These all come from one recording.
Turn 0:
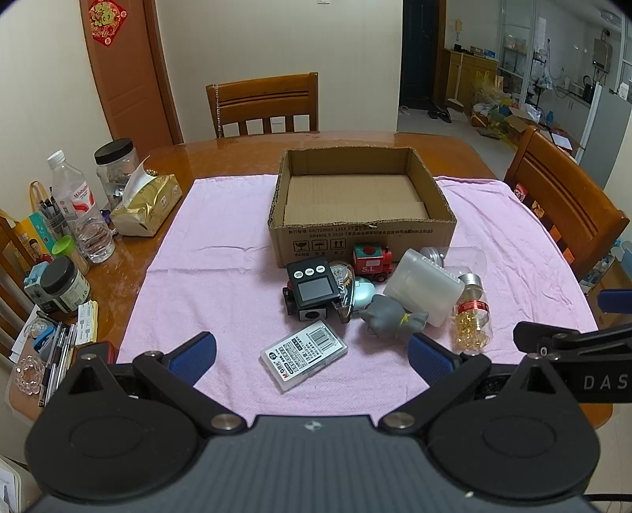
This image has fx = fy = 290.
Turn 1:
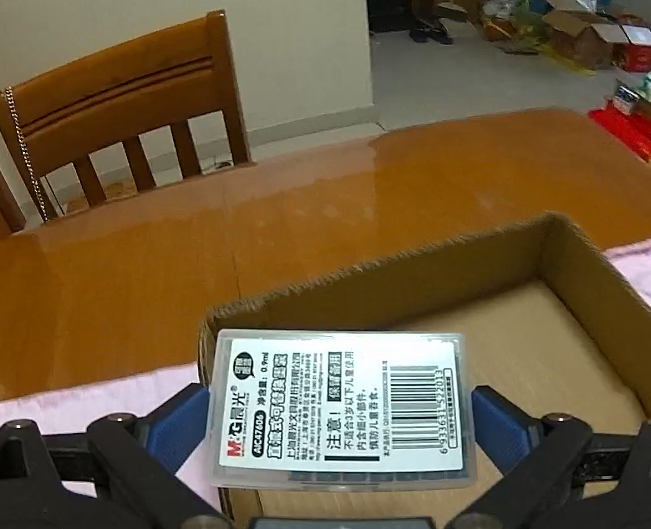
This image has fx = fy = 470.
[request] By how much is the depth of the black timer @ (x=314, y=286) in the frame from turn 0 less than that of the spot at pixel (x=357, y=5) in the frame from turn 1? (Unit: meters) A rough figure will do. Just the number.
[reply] 1.43
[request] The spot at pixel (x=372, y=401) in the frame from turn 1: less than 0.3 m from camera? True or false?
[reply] true
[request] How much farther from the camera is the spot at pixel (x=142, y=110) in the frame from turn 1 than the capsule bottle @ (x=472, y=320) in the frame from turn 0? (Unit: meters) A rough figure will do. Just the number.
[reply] 0.35
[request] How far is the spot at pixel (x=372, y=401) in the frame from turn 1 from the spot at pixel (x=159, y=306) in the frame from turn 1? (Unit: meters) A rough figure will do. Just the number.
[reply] 0.29
